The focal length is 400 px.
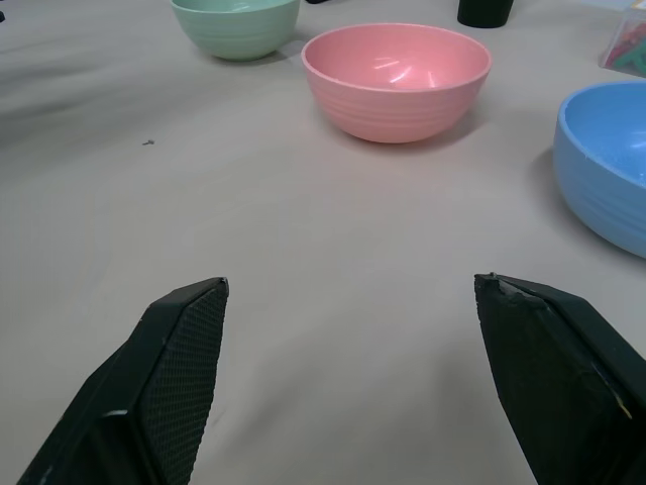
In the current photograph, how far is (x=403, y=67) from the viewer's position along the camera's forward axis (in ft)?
1.06

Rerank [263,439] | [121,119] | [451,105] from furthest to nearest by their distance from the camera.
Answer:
[121,119] > [451,105] > [263,439]

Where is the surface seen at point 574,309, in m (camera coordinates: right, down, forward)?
(0.046, 0.012, 0.071)

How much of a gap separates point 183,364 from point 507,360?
65 mm

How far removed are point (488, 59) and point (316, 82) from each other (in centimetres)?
11.6

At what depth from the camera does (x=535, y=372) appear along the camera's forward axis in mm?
72

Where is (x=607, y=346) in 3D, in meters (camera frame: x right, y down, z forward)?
(0.046, 0.016, 0.063)

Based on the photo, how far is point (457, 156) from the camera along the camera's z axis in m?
0.28

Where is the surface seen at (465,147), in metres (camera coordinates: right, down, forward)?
(0.107, -0.069, 0.288)

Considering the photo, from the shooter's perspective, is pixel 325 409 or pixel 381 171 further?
pixel 381 171

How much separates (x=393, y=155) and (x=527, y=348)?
8.75 inches

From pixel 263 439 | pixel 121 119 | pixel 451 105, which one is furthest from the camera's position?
pixel 121 119

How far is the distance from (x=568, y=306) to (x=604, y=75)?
0.42m

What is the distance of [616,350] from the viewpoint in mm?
62

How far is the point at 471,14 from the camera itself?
468 mm

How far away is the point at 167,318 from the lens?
2.80 inches

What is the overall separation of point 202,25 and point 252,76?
0.06m

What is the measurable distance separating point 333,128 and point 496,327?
9.74 inches

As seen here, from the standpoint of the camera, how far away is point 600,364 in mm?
61

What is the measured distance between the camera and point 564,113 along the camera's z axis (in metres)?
0.20

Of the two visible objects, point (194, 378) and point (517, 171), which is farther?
point (517, 171)

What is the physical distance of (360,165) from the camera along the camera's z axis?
27.3cm

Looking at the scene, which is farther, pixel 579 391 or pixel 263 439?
pixel 263 439
